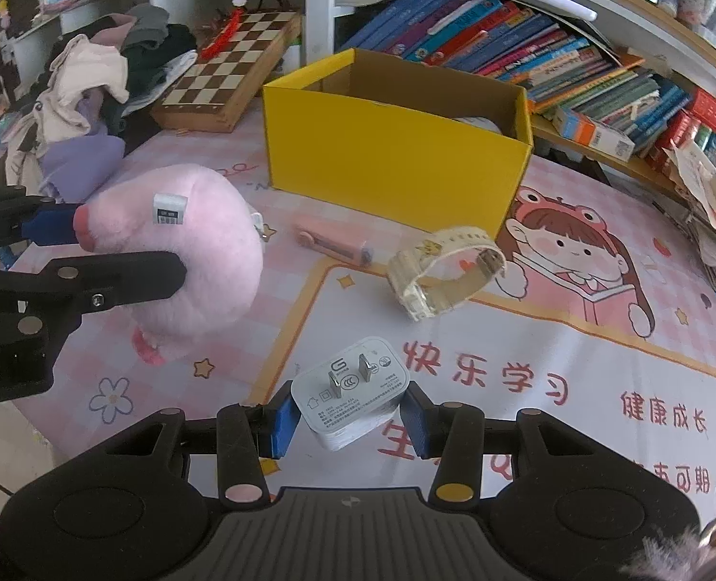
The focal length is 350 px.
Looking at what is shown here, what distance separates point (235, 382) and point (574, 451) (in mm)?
209

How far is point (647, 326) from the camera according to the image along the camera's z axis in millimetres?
283

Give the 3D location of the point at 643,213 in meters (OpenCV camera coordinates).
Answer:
(0.461, -0.128, 0.433)

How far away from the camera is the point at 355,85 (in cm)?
44.6

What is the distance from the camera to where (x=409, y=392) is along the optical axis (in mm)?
118

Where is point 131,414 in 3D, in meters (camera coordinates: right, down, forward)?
(-0.155, 0.084, 0.201)

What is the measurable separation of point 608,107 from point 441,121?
46.1cm

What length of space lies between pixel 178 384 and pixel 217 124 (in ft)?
1.25

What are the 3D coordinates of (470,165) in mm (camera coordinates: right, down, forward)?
(90, -101, 267)

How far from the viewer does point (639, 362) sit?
0.26 metres

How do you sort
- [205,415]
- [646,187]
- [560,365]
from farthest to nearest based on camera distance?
[646,187] → [560,365] → [205,415]

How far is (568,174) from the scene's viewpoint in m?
0.47

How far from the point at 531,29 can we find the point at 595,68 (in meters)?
0.13

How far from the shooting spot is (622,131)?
0.47m

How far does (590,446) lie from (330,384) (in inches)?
3.41

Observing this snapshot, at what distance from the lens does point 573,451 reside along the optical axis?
0.216ft

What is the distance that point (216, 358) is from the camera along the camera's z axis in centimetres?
23.6

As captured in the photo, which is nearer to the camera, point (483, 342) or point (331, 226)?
point (483, 342)

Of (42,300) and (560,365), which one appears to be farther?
(560,365)

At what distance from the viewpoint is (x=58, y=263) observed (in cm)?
7.8

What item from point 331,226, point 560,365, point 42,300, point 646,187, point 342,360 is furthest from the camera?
point 646,187

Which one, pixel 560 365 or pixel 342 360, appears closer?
pixel 342 360

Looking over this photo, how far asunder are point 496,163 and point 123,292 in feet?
0.86
